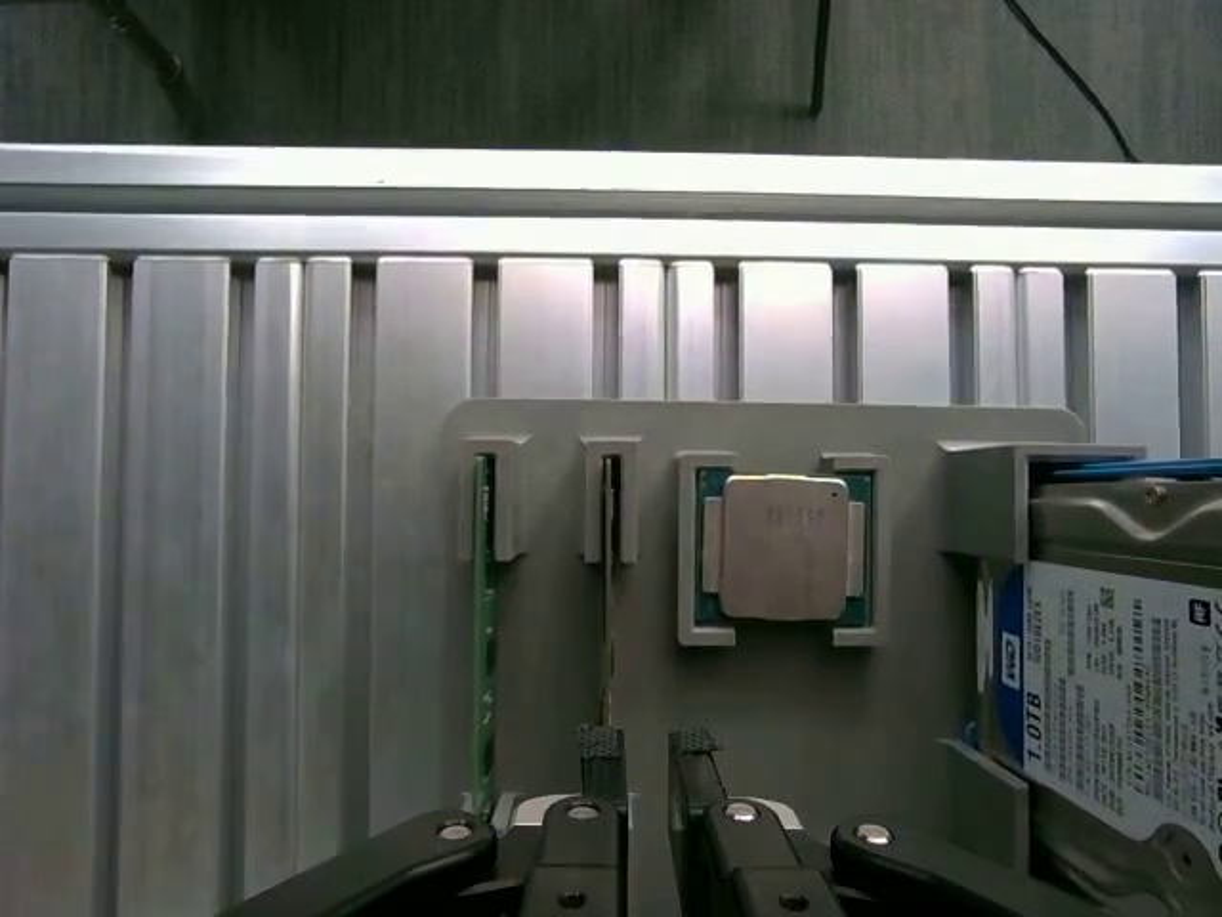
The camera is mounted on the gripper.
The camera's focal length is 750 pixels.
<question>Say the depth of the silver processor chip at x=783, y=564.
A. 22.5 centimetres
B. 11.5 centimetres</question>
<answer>A. 22.5 centimetres</answer>
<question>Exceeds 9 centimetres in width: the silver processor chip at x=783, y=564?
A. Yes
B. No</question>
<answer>B. No</answer>
